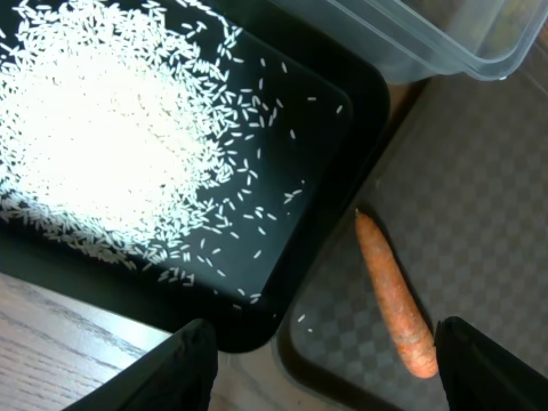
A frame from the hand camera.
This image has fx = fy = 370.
| the dark brown serving tray located at [528, 204] forward offset from the jaw tips along the gripper's axis | 8 inches. |
| the dark brown serving tray located at [528, 204] horizontal offset from tool tip | 6 inches to the right. |
